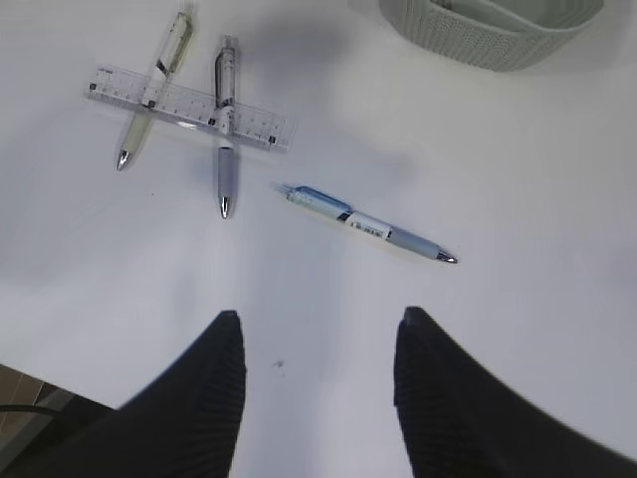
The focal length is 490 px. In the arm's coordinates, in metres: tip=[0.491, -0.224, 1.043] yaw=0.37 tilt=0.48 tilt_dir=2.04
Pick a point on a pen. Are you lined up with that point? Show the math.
Pen: pixel (304, 196)
Going straight down, the gripper lands at: (326, 270)
Error right in the image ≈ -0.018 m
Error up in the image ≈ 0.057 m
Image right, in the arm's axes = (cos(yaw), sin(yaw)) = (cos(0.37), sin(0.37)) = (0.932, 0.362)
Image up, in the arm's axes = (-sin(yaw), cos(yaw)) = (-0.362, 0.932)
Move = error right · image right + error up · image up = -0.018 · (0.932, 0.362) + 0.057 · (-0.362, 0.932) = (-0.037, 0.047) m
New position = tip + move = (0.491, -0.224) + (-0.037, 0.047) = (0.454, -0.177) m
Length of the move = √((-0.037)² + 0.047²) = 0.060 m
Lined up (within 0.02 m)? 0.060 ≥ 0.02, so no
